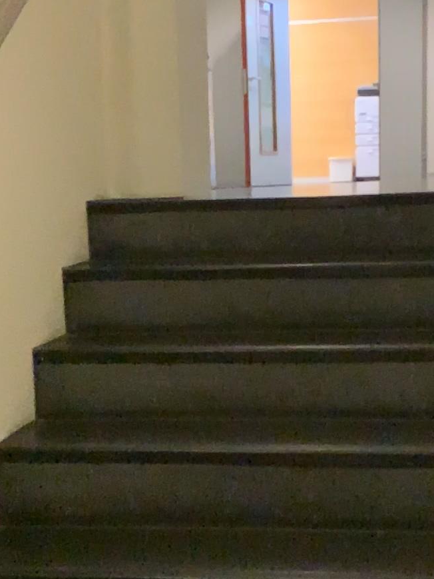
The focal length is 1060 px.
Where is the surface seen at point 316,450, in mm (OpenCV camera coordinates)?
(212, 342, 2249)

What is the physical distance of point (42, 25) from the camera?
8.37 ft

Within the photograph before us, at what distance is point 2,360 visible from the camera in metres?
2.30

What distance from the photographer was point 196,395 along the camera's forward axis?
7.93 feet

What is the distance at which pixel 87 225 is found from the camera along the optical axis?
2.91 m

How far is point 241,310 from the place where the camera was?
8.54ft

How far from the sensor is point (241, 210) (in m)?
2.92

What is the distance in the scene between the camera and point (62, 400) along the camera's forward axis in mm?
2443

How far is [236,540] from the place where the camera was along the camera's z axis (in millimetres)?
2113

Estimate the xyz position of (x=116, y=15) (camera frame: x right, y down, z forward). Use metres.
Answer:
(-0.31, -0.84, 3.26)

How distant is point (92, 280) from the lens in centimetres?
279
